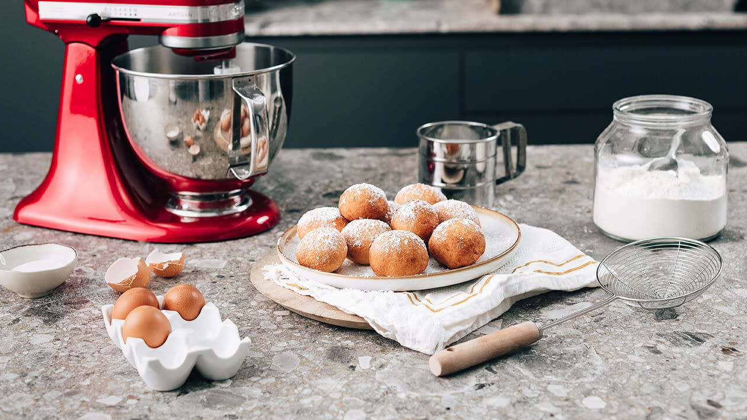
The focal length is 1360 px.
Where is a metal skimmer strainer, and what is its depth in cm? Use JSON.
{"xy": [619, 280], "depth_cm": 149.1}
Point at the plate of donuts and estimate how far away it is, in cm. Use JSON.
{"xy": [397, 240], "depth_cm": 145.9}
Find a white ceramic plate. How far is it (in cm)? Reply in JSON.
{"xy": [433, 274], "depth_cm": 146.0}
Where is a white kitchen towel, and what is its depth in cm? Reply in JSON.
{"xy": [458, 300], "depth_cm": 142.9}
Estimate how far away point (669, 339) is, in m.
1.380
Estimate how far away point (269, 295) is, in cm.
146.9
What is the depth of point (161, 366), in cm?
127.4
